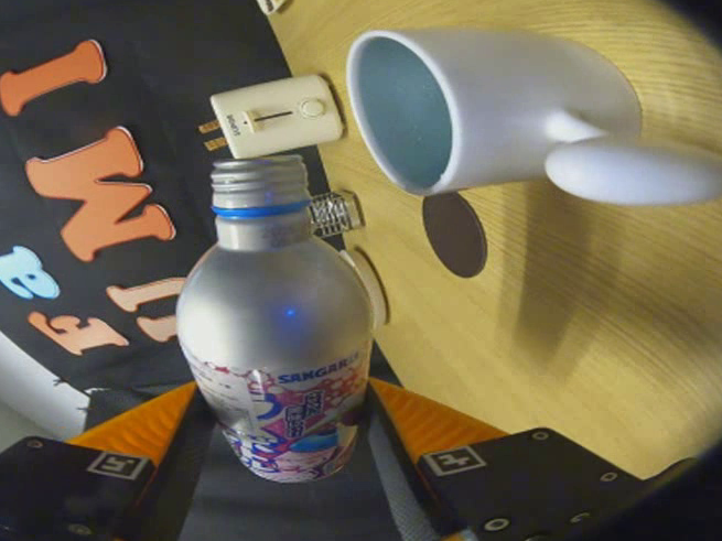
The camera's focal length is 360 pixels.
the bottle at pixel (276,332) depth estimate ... 9.3 centimeters.
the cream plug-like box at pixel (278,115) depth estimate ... 42.6 centimeters.
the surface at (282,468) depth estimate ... 12.6 centimeters.
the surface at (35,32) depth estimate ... 37.0 centimeters.
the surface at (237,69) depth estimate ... 62.5 centimeters.
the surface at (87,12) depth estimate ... 39.9 centimeters.
